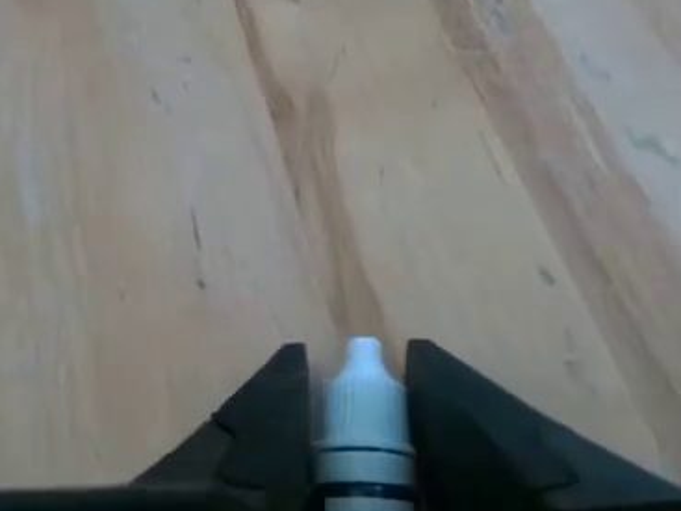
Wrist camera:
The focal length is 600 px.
Ranking the white cap at pixel (362, 379) and the surface at (501, 164) by distance from the camera, which comes out farther?
=> I'd go with the surface at (501, 164).
How long would a straight line from the tiny white-capped bottle at pixel (362, 430) to the surface at (286, 108) be? Round it.
=> Approximately 6 cm.
So is the tiny white-capped bottle at pixel (362, 430) further from the camera than 17 cm, would you say? Write 1 for yes and 0 for no.
=> 0
What is the depth value of the surface at (676, 43)? Round it.
=> It's 12 cm away.
the camera and the surface at (138, 463) less than 19 cm apart? Write 1 for yes and 0 for no.
=> 1
